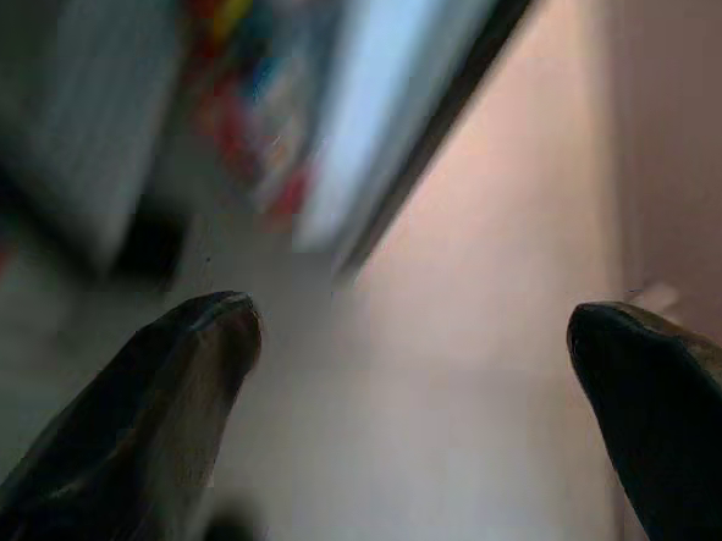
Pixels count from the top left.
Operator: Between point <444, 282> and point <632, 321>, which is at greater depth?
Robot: point <444, 282>
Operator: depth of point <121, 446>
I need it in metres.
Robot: 0.057
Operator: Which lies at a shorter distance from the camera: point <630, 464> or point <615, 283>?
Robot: point <630, 464>
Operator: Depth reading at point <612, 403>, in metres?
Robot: 0.087
